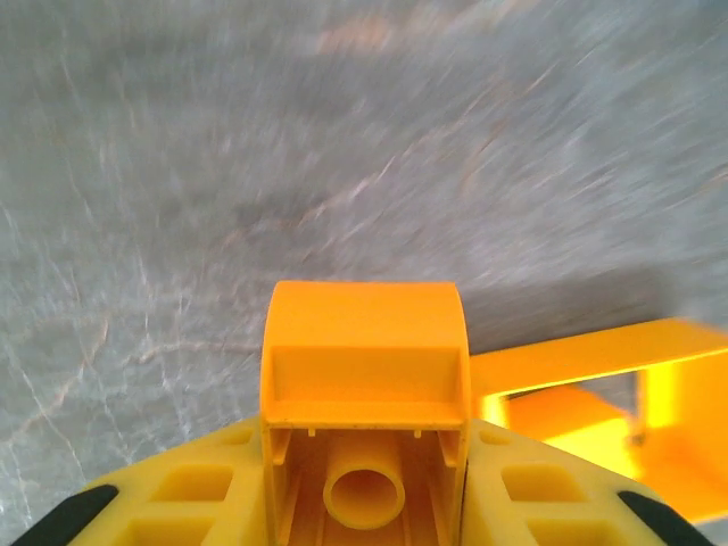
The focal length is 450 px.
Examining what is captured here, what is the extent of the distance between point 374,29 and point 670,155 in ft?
0.407

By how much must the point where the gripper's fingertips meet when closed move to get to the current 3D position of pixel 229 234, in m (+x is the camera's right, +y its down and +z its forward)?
(-0.044, -0.048, 0.056)

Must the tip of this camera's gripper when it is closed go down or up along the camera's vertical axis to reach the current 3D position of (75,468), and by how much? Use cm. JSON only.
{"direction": "down", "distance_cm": 3.1}

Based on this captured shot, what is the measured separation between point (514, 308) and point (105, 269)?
0.145 metres

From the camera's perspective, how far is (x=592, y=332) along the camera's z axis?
0.172m

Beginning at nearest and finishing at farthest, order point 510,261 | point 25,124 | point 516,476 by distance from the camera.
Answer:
point 516,476, point 25,124, point 510,261

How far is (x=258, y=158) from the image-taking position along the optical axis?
5.84 inches

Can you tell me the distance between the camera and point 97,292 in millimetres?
145

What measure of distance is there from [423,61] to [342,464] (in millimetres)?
134

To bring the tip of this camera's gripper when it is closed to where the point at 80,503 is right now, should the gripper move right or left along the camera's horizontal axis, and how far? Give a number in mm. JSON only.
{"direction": "left", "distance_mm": 38}

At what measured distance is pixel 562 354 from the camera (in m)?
0.155

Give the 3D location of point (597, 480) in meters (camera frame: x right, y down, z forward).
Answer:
(0.035, 0.031, 0.065)

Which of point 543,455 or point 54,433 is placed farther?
point 54,433

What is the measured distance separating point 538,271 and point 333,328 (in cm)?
12.2

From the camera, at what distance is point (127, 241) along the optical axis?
0.145 m

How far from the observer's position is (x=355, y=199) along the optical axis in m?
0.155

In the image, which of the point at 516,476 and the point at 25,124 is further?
the point at 25,124

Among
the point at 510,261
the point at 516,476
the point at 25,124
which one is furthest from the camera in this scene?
the point at 510,261

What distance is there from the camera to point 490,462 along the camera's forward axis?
6.9 centimetres

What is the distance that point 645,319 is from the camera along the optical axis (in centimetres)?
18.0

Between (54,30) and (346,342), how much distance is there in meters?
0.140

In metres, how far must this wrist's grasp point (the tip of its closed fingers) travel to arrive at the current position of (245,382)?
0.075

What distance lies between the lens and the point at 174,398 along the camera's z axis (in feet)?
0.502

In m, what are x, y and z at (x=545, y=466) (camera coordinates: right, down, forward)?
(0.029, 0.029, 0.068)

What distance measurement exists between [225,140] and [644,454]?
20.2 cm

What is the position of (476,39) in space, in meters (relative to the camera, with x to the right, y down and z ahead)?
(0.041, -0.082, 0.155)
